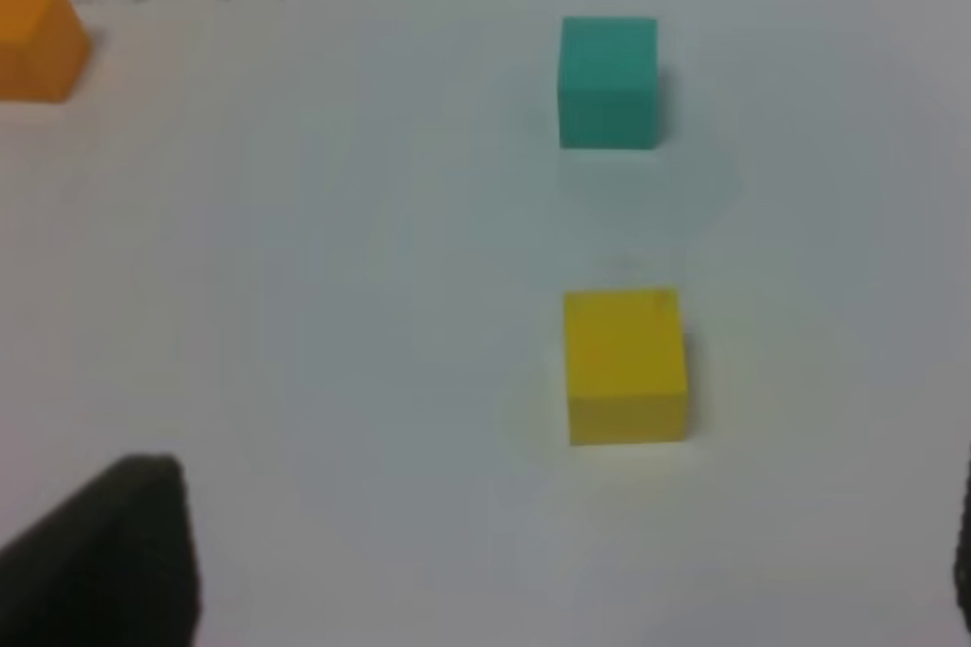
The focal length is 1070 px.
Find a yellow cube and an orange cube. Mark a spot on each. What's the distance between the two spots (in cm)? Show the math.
Yellow cube: pixel (626, 362), depth ≈ 35.6 cm
Orange cube: pixel (20, 38), depth ≈ 45.6 cm
Offset across the image ≈ 27.5 cm
Depth offset = 45.6 − 35.6 = 10.0 cm
Distance = √(offset across the image² + depth offset²) = √(27.5² + 10.0²) = 29.3 cm
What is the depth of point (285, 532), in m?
0.359
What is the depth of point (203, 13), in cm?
52.5
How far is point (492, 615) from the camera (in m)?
0.338
